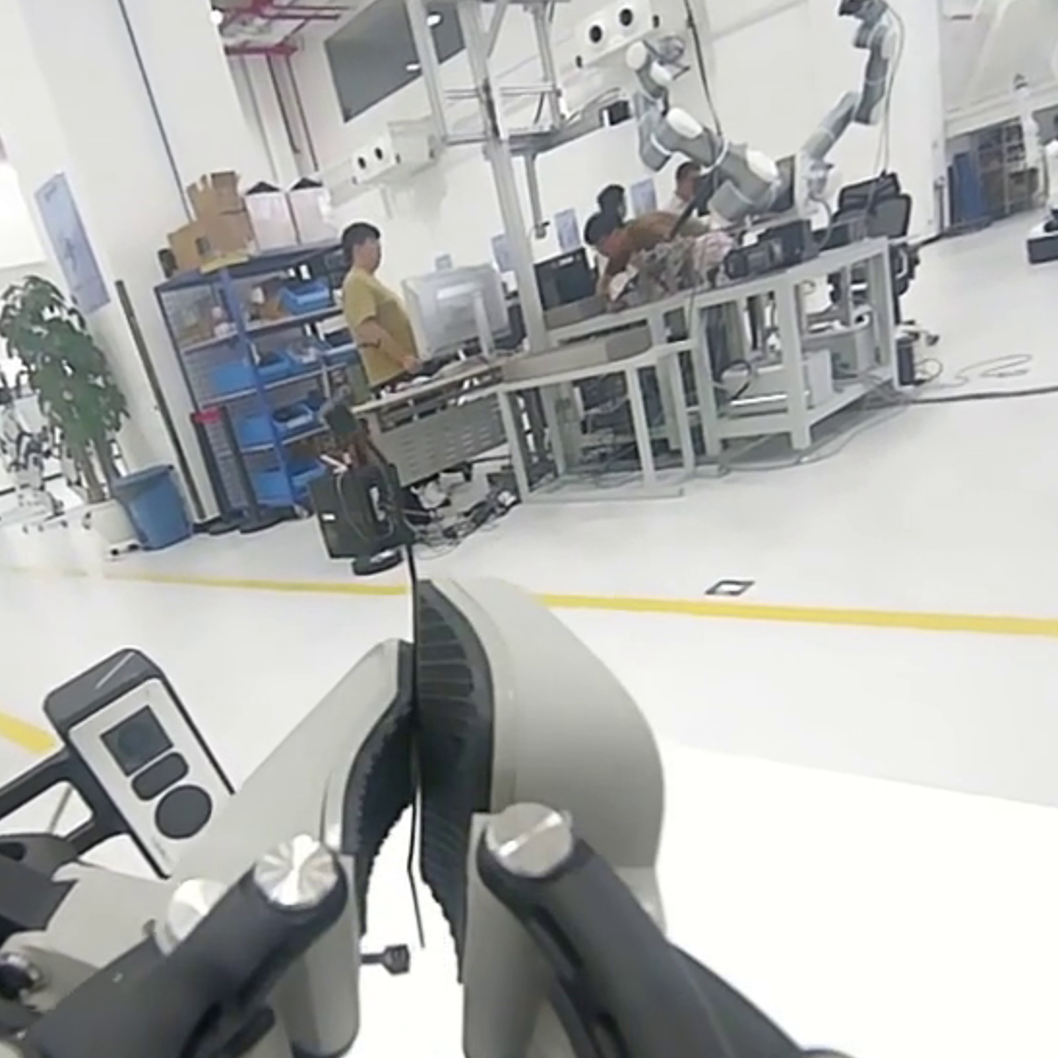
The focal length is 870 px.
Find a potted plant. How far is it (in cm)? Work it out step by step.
Pixel: (37, 326)
Opposite edges: (19, 284), (119, 472)
Size in pixels = √((119 - 19)² + (472 - 284)²) = 213 px
Physical size ≈ 130.7 cm
Distance = focal length × physical size / size in pixels = 870 × 130.7 / 213 = 533.8 cm
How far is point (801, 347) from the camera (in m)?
3.771
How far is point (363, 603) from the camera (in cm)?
362.7
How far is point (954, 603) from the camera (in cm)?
227.4
